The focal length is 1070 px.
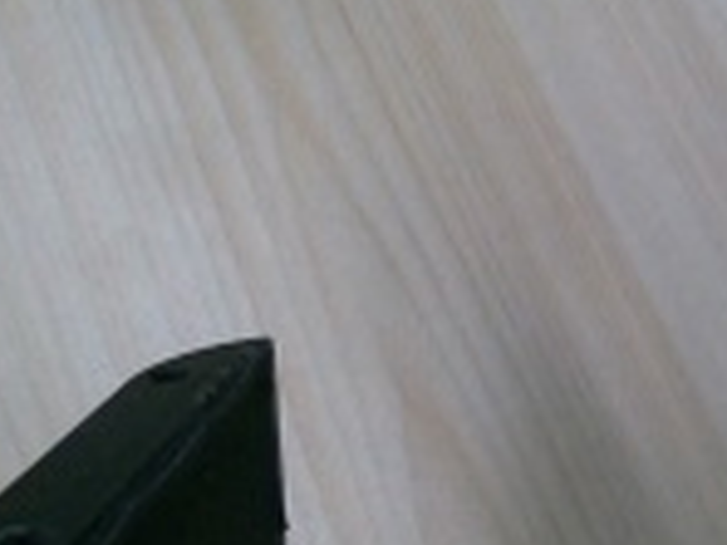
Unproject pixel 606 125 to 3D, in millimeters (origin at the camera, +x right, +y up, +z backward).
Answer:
(39, 24, -168)

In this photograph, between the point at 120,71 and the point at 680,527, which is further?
the point at 120,71

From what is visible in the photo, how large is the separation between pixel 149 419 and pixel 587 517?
8.7 cm

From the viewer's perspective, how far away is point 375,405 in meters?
0.165

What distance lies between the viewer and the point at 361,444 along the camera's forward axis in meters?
0.164

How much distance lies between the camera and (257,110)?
0.604 ft

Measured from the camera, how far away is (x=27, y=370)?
0.181 meters

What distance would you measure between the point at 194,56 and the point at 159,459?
0.122 m

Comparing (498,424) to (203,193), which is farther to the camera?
(203,193)

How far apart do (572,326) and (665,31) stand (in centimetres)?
5.2

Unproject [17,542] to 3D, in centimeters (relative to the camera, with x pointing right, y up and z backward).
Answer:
(-2.0, -1.6, -6.9)

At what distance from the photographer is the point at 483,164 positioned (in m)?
0.172

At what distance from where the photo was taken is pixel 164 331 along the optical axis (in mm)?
177

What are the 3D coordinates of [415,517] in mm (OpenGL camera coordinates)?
(8, -37, -159)

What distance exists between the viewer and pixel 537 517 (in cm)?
15.5

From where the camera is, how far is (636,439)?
0.154 meters

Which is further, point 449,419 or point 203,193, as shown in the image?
point 203,193

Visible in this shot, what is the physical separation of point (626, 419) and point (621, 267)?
0.078ft

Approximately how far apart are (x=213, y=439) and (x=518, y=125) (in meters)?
0.101

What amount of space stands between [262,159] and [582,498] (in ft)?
0.247

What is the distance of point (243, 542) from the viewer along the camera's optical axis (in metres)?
0.090
